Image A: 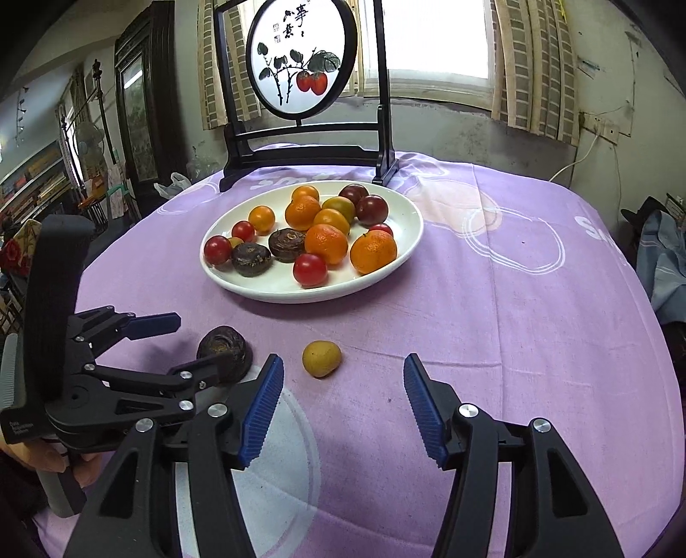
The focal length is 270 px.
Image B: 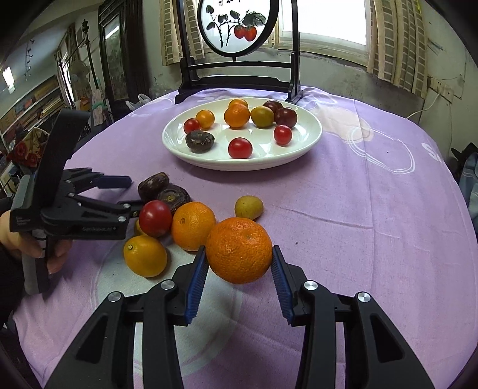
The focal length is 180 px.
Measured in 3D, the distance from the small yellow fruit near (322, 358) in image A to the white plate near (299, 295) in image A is 2.0 inches.
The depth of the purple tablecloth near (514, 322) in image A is 7.8 inches.
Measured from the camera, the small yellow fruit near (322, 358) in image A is 6.9 inches away.
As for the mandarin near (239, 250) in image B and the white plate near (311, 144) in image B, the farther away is the white plate.
